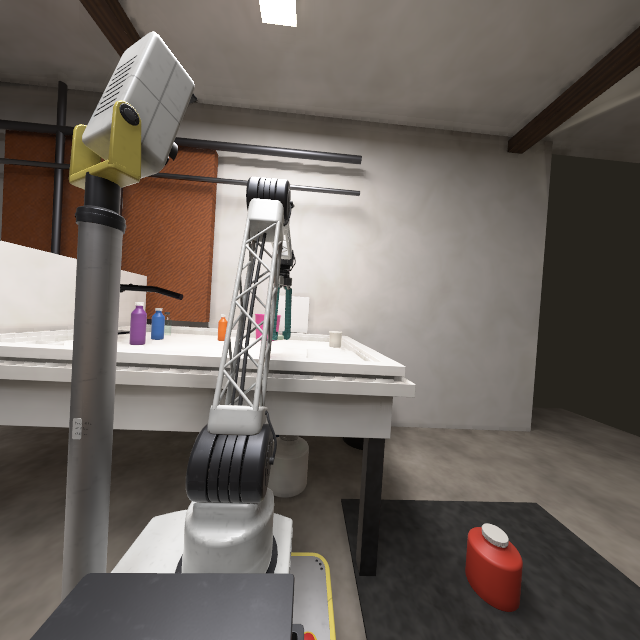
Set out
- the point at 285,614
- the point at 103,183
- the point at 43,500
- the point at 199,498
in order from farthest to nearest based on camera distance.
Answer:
the point at 43,500 > the point at 199,498 > the point at 103,183 > the point at 285,614

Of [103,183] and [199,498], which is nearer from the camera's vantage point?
[103,183]

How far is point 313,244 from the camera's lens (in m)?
2.348

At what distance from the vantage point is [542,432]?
2.508 metres

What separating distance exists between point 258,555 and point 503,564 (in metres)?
1.015

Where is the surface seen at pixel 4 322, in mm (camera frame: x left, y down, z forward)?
(1495, 12, 1132)

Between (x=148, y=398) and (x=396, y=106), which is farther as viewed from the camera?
(x=396, y=106)

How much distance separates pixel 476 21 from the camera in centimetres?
153.0

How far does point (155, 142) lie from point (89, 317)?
30.4 cm

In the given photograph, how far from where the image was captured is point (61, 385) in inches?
34.91

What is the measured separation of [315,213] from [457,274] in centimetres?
156.0

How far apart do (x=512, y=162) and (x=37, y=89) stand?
458.7 cm

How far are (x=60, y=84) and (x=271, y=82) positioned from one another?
5.963 ft

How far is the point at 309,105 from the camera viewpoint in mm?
2218

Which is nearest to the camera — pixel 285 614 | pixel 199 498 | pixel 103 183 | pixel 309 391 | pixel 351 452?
pixel 285 614

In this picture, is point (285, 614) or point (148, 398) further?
point (148, 398)

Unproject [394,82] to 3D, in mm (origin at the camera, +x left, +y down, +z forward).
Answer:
(-610, -1943, 1955)

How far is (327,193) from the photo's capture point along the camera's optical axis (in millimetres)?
2346

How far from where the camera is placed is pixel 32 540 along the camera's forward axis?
1.061 meters

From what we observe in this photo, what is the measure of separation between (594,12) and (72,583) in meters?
3.245

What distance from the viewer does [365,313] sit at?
7.839 feet

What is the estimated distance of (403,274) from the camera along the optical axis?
2.403 meters

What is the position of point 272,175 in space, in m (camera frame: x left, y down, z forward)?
(0.460, -1.400, 2.314)
